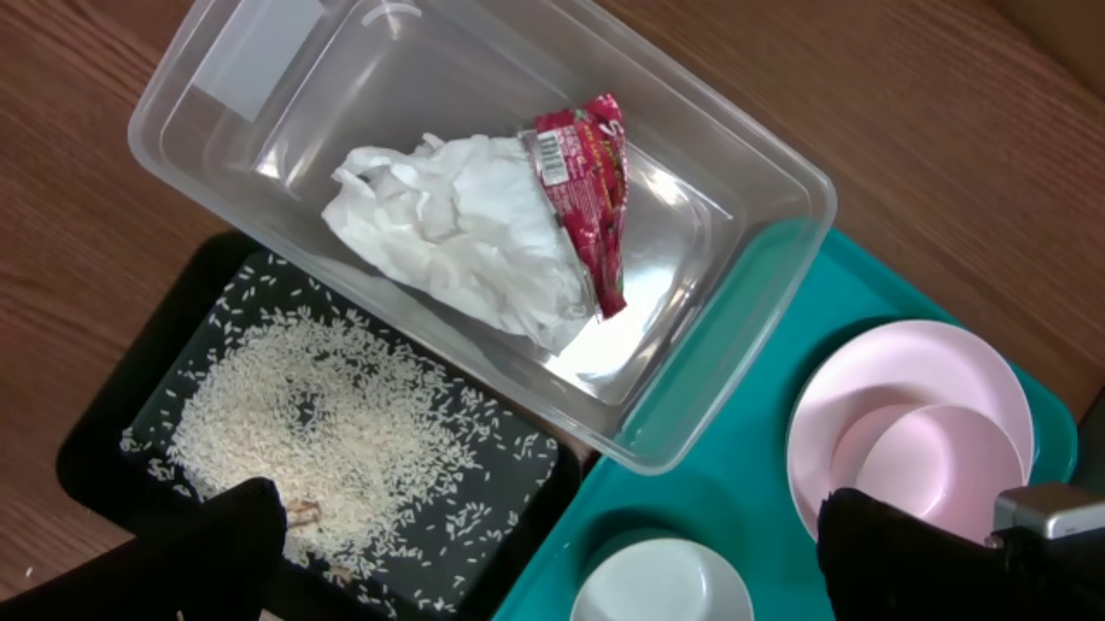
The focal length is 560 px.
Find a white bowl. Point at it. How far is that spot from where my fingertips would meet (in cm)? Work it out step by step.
Where the fingertips would meet: at (550, 511), depth: about 9.5 cm
White bowl: at (665, 580), depth: about 39.6 cm
Ahead = object depth - fingertip depth = 39.6 - 9.5 = 30.1 cm
Right of the fingertips: about 7.9 cm
Down from the fingertips: about 15.6 cm
Distance = sqrt(ahead^2 + right^2 + down^2) = sqrt(30.1^2 + 7.9^2 + 15.6^2) = 34.8 cm
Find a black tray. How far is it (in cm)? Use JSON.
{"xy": [109, 483], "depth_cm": 35.6}
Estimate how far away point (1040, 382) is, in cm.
42.4
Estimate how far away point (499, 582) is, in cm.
38.7
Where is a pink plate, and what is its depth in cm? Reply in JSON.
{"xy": [915, 363], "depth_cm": 40.0}
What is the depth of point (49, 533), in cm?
36.2
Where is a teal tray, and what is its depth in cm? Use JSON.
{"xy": [719, 499], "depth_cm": 40.2}
